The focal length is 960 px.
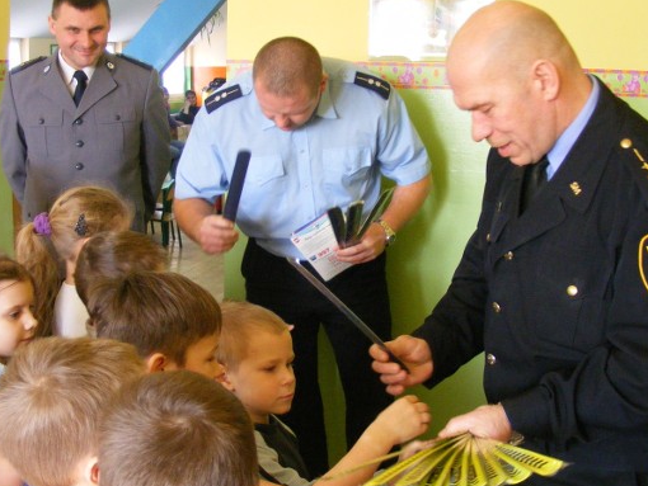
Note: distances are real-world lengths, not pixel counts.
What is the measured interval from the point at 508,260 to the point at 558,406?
1.05 ft

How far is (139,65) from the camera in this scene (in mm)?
3436

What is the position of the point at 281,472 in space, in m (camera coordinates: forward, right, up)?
(1.87, -0.08, -0.45)

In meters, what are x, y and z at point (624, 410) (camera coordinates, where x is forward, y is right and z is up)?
(1.75, 0.54, -0.30)

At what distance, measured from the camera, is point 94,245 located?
2383mm

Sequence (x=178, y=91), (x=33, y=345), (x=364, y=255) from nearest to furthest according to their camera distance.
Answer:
(x=33, y=345), (x=364, y=255), (x=178, y=91)

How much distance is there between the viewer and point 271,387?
2088 millimetres

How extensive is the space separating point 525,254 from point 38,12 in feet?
24.3

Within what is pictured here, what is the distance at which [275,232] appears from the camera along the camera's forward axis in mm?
3020

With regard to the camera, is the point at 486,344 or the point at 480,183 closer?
the point at 486,344

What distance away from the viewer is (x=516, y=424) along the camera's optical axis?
181 centimetres

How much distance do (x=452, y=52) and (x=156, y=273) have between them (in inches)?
29.5

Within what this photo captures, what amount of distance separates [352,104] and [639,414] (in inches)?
59.1

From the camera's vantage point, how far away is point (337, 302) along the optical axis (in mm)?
2022

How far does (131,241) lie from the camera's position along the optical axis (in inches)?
93.7

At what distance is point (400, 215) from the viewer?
3.00m

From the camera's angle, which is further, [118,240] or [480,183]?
[480,183]

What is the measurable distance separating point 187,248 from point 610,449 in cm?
608

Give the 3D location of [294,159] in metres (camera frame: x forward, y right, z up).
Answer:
(2.97, -0.09, 0.26)

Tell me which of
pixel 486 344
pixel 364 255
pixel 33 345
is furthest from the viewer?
pixel 364 255

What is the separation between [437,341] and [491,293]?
236 millimetres

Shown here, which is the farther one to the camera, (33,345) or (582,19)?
(582,19)

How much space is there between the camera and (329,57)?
3150 mm
